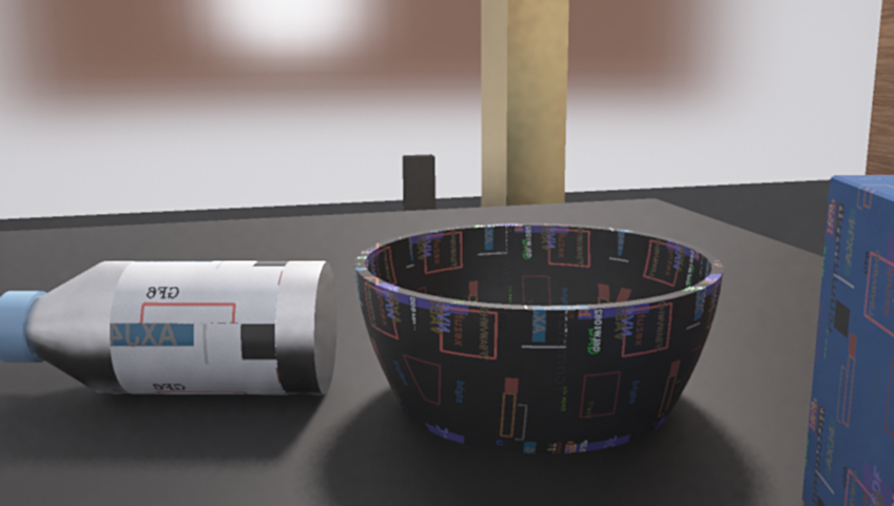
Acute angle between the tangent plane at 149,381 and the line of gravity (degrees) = 34
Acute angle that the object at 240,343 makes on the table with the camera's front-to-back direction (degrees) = 88
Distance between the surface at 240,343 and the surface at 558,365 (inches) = 5
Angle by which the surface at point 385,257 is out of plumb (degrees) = 4
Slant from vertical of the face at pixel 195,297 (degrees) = 43
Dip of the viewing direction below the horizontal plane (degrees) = 13
